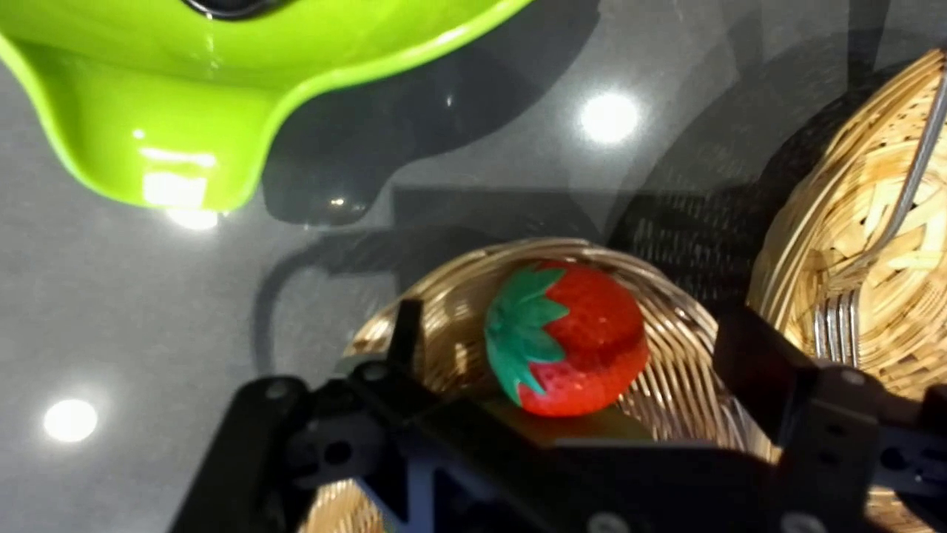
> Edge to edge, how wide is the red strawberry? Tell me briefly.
Around 4.5 centimeters, I'd say.
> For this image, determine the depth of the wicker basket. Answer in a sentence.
I'd estimate 18.2 centimeters.
